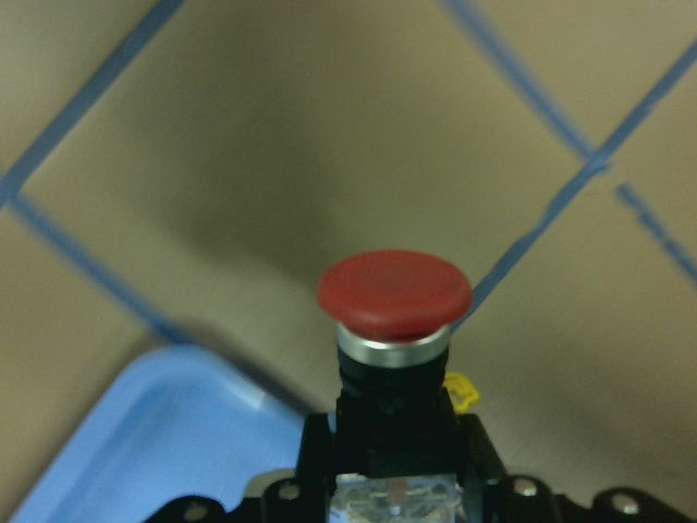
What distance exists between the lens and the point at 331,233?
28.9 centimetres

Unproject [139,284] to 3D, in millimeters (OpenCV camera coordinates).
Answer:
(-117, 13, 275)

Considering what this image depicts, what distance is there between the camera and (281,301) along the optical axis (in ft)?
0.951

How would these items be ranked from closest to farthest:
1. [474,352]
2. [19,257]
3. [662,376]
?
1. [19,257]
2. [474,352]
3. [662,376]

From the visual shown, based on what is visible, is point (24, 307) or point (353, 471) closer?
point (353, 471)

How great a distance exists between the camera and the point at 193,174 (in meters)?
0.271

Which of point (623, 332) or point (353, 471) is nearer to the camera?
point (353, 471)

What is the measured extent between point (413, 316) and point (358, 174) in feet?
0.528

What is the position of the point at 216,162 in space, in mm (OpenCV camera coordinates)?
(-75, -53, 272)

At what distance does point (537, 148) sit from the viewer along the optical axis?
30.2 centimetres

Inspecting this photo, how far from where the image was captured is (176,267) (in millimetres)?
277

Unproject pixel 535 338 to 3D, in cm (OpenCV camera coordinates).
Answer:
(11.3, 4.9, 32.3)

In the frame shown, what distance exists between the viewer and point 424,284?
146 mm

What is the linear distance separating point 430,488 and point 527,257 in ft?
0.645

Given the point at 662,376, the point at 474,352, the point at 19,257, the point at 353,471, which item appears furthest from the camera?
the point at 662,376

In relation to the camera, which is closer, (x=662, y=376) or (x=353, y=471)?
(x=353, y=471)

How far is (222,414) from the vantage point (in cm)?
28.8

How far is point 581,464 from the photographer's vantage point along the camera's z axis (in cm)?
34.5

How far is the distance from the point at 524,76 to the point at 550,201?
74 millimetres

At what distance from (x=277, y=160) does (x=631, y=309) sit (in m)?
0.245

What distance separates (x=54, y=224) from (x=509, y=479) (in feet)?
0.818

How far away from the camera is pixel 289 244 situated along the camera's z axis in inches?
11.24

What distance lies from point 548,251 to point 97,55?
0.892ft
